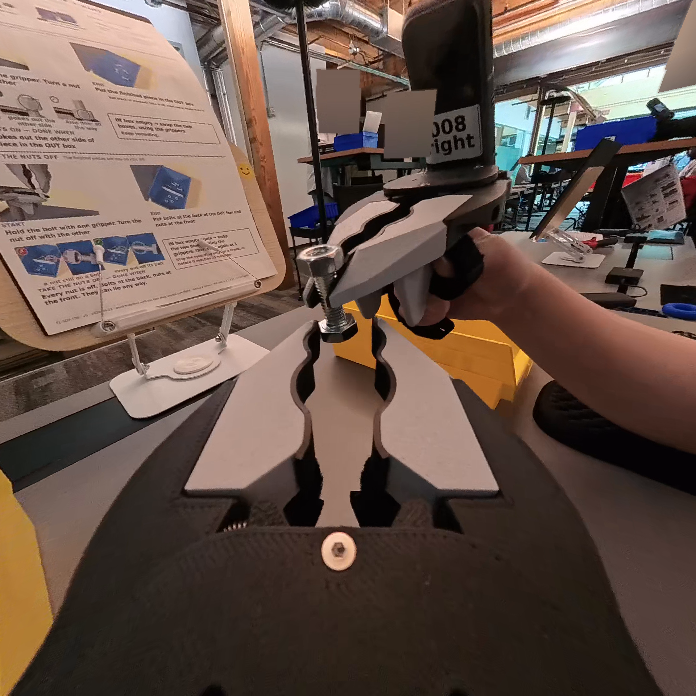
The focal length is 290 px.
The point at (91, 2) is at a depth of 398 millimeters.
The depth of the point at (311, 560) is 49 millimeters.
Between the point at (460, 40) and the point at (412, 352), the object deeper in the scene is the point at (460, 40).
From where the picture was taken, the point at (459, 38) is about 152 millimeters away.
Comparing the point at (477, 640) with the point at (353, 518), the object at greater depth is the point at (353, 518).
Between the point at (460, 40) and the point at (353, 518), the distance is 334 millimeters.
